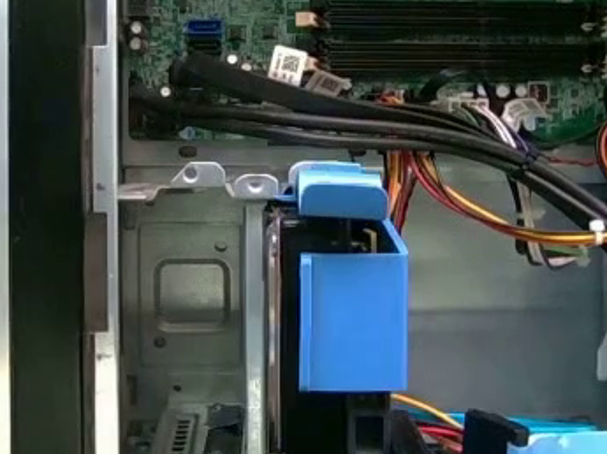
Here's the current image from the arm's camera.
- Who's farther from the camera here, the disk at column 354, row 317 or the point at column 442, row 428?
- the point at column 442, row 428
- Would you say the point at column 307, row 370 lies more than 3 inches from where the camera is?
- yes
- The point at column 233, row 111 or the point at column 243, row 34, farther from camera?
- the point at column 243, row 34
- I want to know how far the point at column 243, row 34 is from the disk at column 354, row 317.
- 9.0 inches
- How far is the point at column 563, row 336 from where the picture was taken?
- 14.7 inches
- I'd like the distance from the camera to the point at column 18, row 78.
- 6.7 inches
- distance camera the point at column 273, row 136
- 10.5 inches
